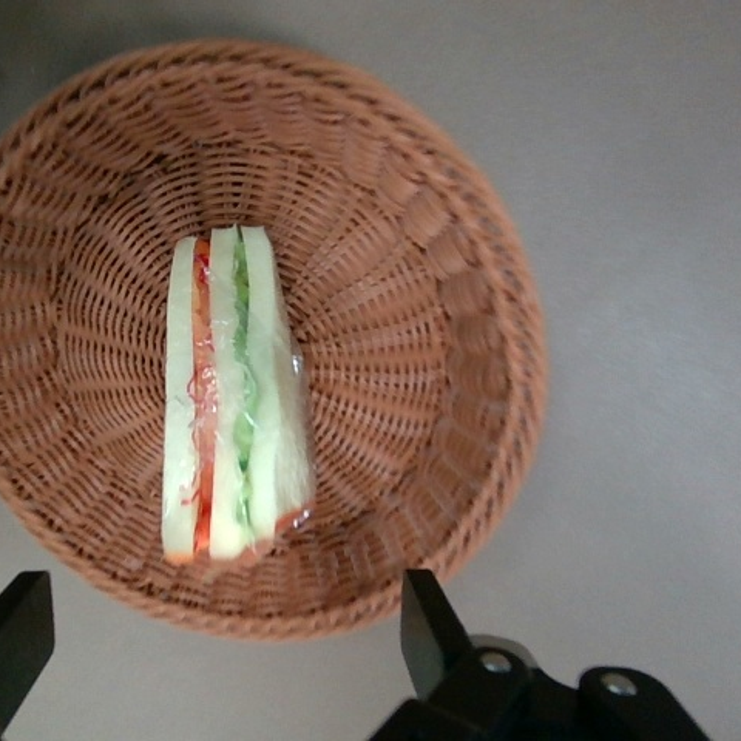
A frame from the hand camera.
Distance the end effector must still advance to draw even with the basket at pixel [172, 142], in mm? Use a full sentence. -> Counting only the direction the gripper points, the basket at pixel [172, 142] is ahead of the jaw tips by 152mm.
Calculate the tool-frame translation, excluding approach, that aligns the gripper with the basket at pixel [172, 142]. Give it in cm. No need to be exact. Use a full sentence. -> The alignment correction needed for the basket at pixel [172, 142] in the gripper's own frame is 5cm left and 14cm up.
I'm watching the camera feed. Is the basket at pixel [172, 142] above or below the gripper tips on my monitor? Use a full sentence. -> The basket at pixel [172, 142] appears above the gripper tips in the photo.
